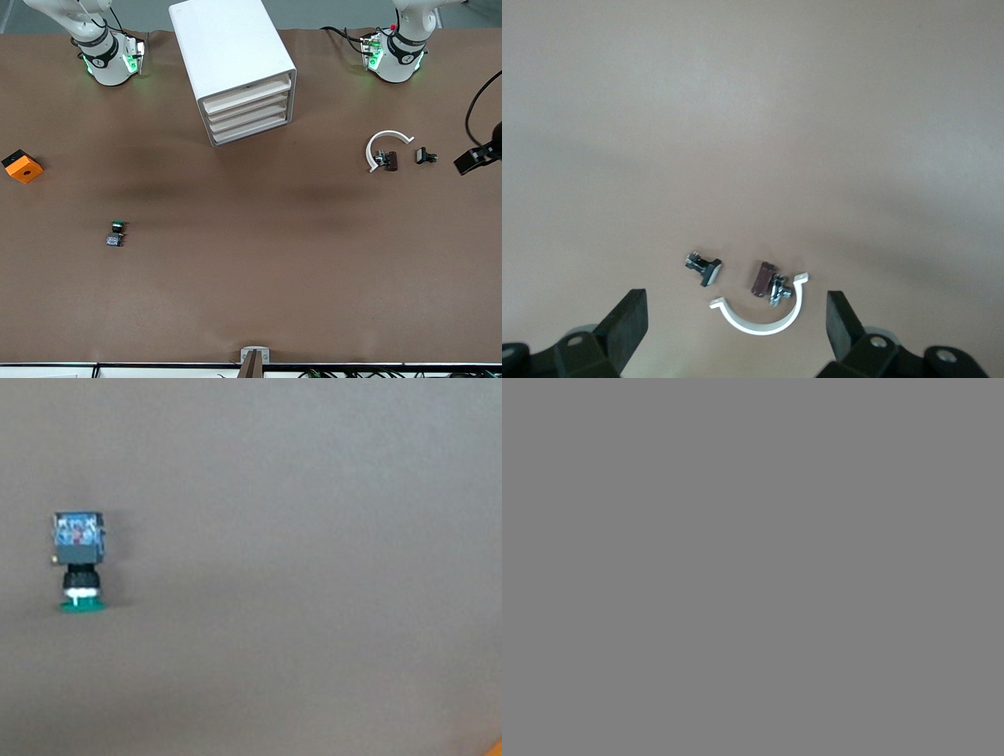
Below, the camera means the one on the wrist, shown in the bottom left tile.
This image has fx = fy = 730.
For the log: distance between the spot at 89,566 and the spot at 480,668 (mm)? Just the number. 328
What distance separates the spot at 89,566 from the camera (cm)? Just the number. 58.0
